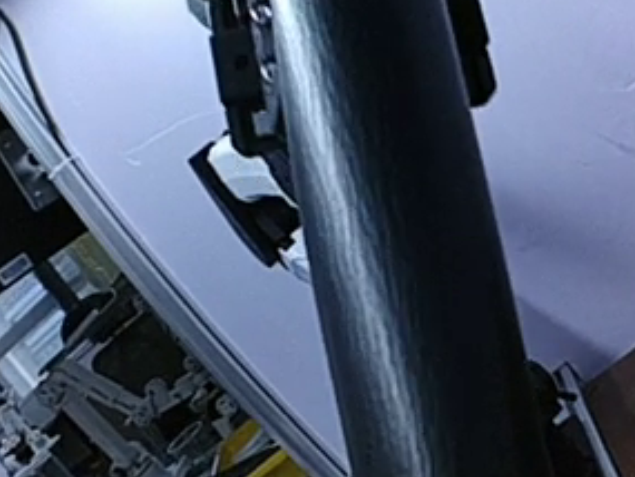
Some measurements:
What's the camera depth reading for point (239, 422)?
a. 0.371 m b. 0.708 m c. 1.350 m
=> c
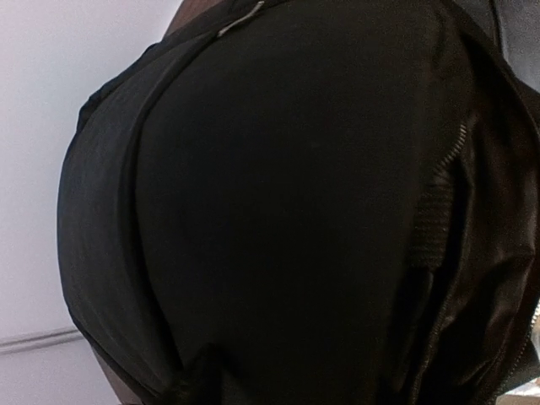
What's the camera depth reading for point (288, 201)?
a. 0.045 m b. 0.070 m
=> b
